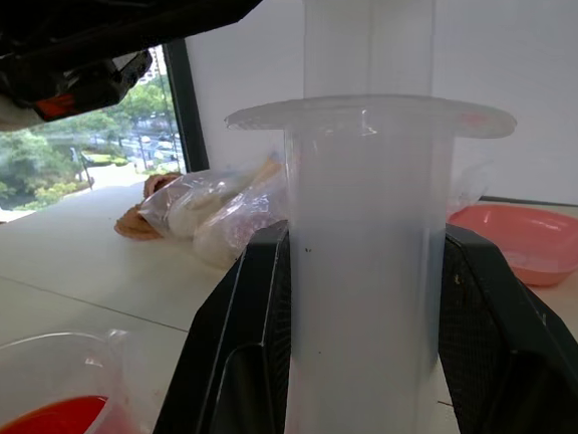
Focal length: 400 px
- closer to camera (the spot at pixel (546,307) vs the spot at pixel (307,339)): The spot at pixel (546,307)
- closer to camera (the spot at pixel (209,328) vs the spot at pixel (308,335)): The spot at pixel (209,328)
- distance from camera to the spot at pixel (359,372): 3.3 in
